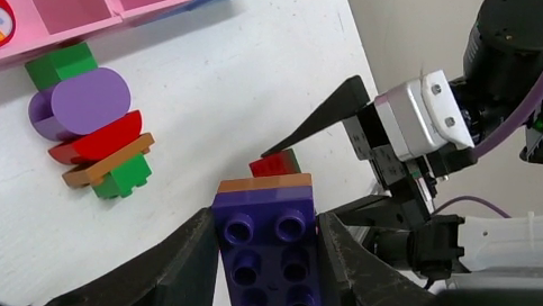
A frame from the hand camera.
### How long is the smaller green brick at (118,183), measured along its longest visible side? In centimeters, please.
Maybe 4 centimeters.

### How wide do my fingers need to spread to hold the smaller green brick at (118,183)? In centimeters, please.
2 centimeters

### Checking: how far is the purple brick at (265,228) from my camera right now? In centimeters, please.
That's 14 centimeters.

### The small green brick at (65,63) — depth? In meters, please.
I'd estimate 0.29 meters.

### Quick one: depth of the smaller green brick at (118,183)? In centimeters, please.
Maybe 32 centimeters.

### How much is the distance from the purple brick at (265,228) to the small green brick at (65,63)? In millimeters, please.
~229 millimeters

